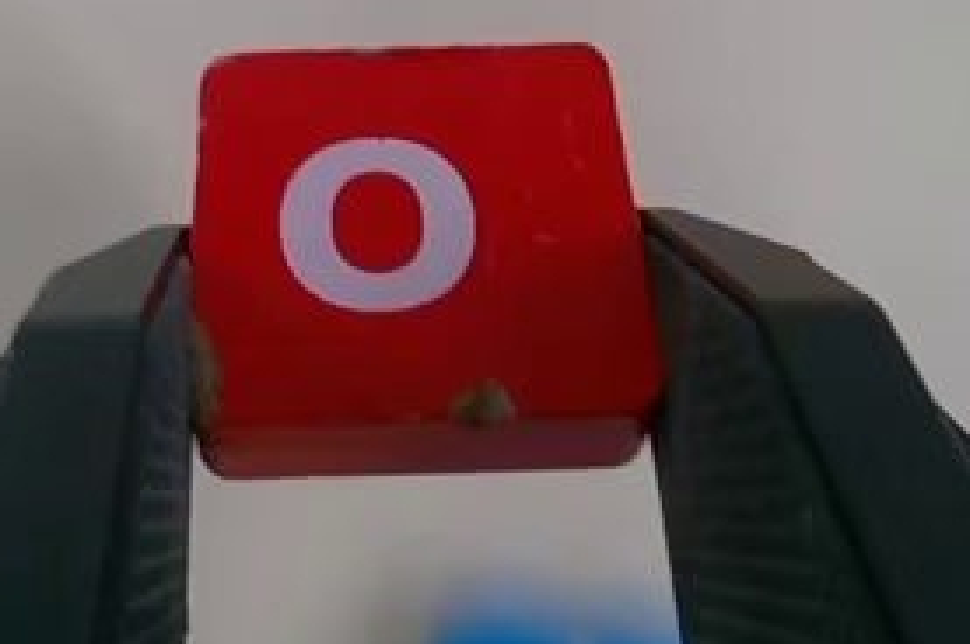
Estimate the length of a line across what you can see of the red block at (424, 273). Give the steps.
Actual size ≈ 3.1 cm
Edge pixels: (419, 49), (430, 466)
Size in pixels = √((430 - 419)² + (466 - 49)²) = 417 px
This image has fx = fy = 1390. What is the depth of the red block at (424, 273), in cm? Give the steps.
Depth = focal length · actual size / size in pixels = 1390 · 3.1 / 417 = 10.3 cm
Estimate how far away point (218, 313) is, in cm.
9.6
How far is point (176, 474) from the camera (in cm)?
8.0
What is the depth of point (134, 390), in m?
0.07
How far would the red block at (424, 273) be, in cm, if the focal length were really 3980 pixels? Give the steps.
Depth = focal length · actual size / size in pixels = 3980 · 3.1 / 417 = 29.6 cm
